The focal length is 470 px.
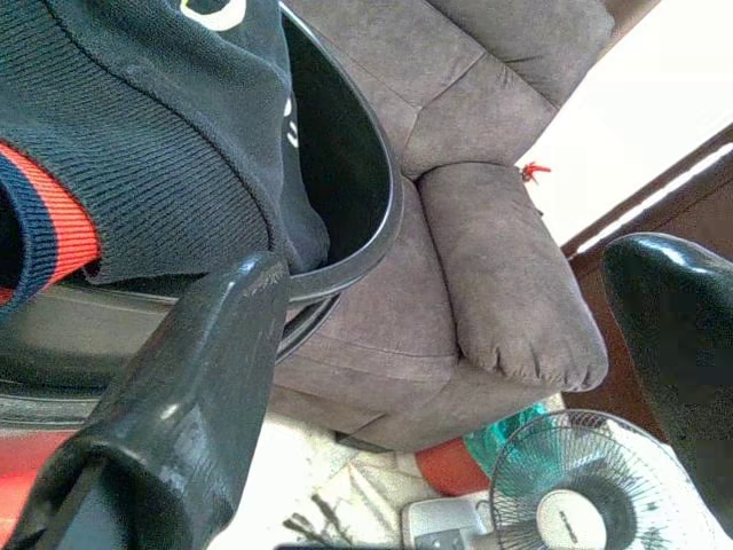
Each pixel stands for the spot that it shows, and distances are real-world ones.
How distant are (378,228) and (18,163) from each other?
177 millimetres

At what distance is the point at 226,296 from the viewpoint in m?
0.071

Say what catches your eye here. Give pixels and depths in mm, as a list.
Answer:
- fan [572, 492]: 728 mm

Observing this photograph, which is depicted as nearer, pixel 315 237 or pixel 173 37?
pixel 173 37

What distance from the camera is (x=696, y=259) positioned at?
77mm

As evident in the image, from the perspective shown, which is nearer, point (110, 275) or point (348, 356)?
point (110, 275)

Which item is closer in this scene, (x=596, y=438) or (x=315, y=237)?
(x=315, y=237)

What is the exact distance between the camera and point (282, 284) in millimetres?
96

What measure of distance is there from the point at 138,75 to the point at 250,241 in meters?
0.057

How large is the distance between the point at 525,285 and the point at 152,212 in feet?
2.437

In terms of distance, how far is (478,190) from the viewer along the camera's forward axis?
954mm

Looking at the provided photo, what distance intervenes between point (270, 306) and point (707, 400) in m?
0.073

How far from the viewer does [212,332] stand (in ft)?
0.208

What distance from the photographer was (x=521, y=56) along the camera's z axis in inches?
37.82

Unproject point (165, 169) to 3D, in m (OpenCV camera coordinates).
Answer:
(-0.054, -0.026, 0.122)

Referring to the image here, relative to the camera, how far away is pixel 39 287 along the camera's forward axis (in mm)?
87

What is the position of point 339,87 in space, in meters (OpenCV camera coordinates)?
(-0.023, -0.131, 0.339)

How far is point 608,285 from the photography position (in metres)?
0.101
